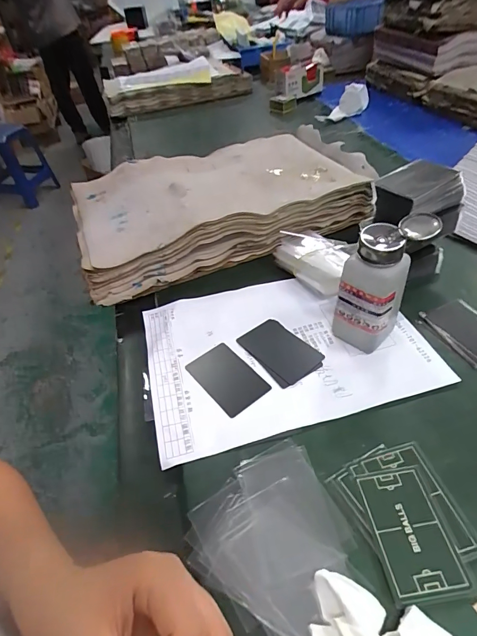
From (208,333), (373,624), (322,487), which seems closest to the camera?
(373,624)

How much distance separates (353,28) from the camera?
1.31 m

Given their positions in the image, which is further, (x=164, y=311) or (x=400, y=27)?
(x=400, y=27)

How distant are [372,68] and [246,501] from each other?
1.33 m

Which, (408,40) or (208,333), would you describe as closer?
(208,333)

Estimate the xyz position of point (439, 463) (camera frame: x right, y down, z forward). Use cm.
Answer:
(16.8, 12.2, 31.4)

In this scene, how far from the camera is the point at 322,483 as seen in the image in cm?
30.9

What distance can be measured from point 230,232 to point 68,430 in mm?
1058

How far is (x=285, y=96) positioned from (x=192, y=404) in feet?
3.49

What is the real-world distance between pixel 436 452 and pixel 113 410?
45.69 inches

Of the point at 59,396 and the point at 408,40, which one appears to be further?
the point at 59,396

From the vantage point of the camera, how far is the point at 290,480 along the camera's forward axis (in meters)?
0.31

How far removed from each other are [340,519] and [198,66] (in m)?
1.57

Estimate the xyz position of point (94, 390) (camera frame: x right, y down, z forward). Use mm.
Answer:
(-517, 260, 1345)

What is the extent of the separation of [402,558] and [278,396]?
6.36 inches

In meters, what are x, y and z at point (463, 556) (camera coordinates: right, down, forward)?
(0.158, 0.168, 0.263)

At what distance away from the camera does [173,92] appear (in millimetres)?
1163

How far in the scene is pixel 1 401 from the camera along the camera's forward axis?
1.33 meters

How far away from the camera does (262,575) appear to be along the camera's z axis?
265mm

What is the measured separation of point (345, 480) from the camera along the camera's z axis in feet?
1.01

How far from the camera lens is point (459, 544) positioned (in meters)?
0.27

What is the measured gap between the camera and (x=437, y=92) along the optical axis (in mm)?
920

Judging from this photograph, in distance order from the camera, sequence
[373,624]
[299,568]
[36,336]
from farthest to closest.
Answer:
[36,336], [299,568], [373,624]
